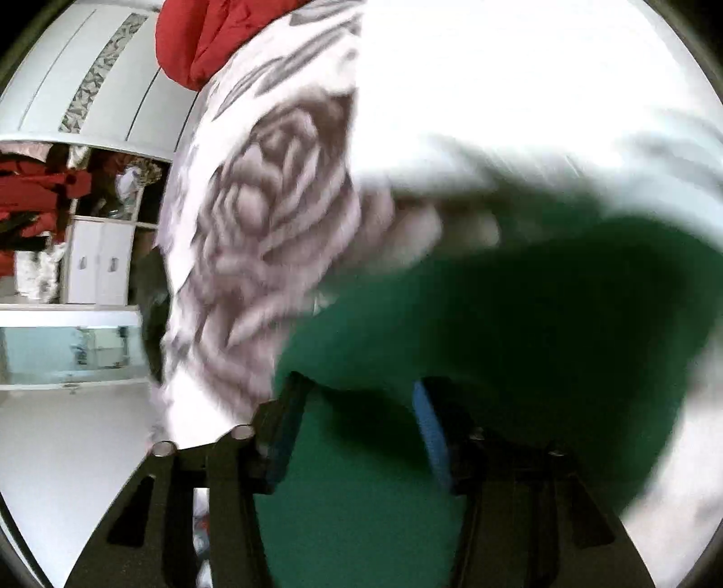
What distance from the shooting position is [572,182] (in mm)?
87

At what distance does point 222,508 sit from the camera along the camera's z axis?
5.2 cm

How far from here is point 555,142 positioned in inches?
3.34

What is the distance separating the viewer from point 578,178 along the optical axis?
8.4cm

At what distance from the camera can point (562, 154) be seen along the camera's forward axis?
3.33 inches

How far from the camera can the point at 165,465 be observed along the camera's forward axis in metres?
0.065

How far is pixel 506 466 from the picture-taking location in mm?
68

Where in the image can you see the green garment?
(497,316)

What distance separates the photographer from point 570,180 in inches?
3.44
